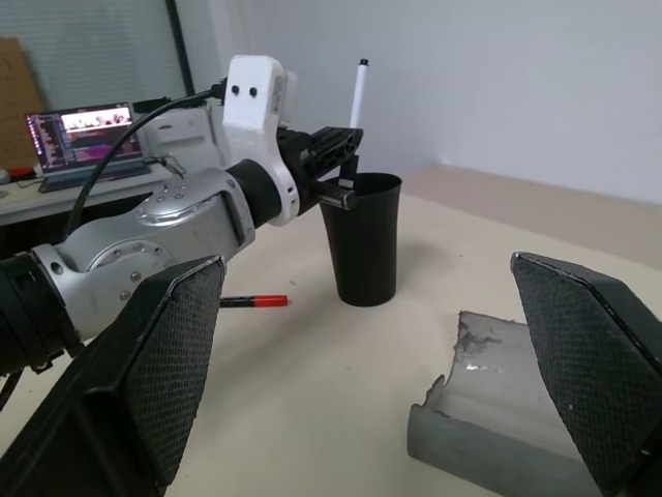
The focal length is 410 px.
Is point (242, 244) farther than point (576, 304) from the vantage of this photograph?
Yes

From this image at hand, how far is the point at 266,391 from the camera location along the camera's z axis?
30.7 centimetres

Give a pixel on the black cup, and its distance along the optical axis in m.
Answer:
(362,238), 0.359 m

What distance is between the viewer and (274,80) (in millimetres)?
251

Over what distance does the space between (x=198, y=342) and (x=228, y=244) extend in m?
0.179

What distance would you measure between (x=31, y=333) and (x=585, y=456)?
220 mm

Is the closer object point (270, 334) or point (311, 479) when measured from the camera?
point (311, 479)

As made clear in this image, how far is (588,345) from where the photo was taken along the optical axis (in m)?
0.072

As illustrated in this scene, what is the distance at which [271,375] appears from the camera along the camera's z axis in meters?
0.323

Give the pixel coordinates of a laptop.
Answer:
(84, 136)

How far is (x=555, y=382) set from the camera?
82 millimetres

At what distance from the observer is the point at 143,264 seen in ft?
0.710

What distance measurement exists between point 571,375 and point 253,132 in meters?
0.230

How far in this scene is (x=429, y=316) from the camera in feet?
1.201

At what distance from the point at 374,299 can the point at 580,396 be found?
1.049ft

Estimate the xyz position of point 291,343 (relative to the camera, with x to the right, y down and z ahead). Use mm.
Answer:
(-31, 83, 359)

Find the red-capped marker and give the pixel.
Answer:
(253, 300)

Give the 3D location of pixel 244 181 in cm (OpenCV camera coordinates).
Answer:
(-5.3, -4.3, 26.8)

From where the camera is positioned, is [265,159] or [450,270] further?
[450,270]

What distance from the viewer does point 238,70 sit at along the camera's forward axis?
0.856ft
